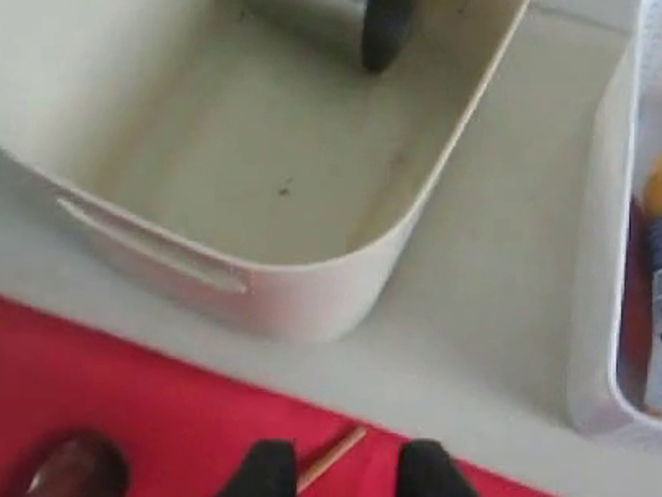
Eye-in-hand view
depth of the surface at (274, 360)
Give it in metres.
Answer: ~0.40 metres
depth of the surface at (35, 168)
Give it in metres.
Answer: ~0.28 metres
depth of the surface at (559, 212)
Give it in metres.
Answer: ~0.43 metres
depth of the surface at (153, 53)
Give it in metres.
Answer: ~0.41 metres
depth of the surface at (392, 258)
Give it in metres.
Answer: ~0.33 metres
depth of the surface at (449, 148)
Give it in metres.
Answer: ~0.29 metres
